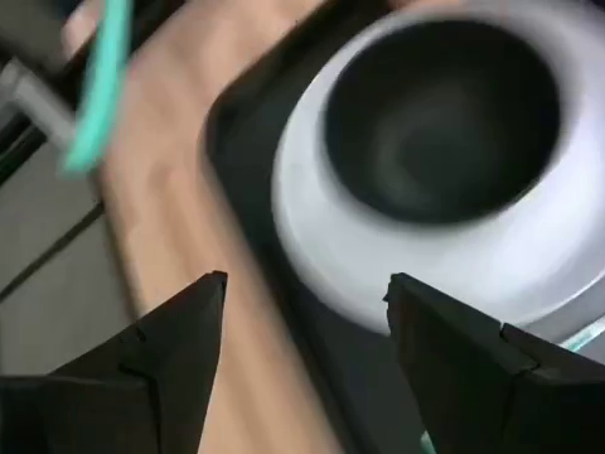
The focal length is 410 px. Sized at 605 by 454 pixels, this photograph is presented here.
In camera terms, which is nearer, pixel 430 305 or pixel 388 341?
pixel 430 305

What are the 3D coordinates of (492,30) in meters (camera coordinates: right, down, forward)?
(0.120, -0.124, 0.265)

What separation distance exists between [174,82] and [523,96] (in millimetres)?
389

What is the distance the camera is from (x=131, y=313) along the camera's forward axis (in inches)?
17.27

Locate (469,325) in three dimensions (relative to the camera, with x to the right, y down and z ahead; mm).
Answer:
(29, 18, 74)

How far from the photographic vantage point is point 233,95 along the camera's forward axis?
0.423 metres

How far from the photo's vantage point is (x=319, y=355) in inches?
13.20

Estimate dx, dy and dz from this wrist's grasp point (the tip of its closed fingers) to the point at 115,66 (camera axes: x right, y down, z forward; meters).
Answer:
(-0.088, -0.091, 0.069)

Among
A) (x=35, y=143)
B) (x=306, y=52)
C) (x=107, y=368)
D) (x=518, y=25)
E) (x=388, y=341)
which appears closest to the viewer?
(x=107, y=368)

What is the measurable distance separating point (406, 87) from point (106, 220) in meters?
0.379

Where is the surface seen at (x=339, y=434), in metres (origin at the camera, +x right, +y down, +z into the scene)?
(0.028, 0.157, 0.311)

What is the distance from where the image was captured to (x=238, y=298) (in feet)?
1.264

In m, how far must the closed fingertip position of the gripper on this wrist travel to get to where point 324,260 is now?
0.231

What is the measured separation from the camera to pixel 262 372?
1.173ft

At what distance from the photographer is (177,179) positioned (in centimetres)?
45.6

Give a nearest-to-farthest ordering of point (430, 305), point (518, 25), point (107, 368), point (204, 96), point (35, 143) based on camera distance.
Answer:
point (107, 368), point (430, 305), point (518, 25), point (204, 96), point (35, 143)

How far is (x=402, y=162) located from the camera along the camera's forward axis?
32.4cm

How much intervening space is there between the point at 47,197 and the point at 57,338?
28.45 inches

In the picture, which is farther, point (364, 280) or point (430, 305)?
point (364, 280)

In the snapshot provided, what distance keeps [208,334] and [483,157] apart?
0.870ft

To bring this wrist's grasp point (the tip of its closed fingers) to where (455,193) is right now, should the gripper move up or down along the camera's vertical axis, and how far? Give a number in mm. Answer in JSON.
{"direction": "up", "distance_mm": 42}

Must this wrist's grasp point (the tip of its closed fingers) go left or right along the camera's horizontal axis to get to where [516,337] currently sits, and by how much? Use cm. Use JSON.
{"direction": "right", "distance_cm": 3.2}

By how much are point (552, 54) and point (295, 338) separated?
265 millimetres

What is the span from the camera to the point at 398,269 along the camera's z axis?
32.3 centimetres

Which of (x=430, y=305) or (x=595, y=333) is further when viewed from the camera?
(x=595, y=333)

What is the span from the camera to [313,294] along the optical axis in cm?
34.9
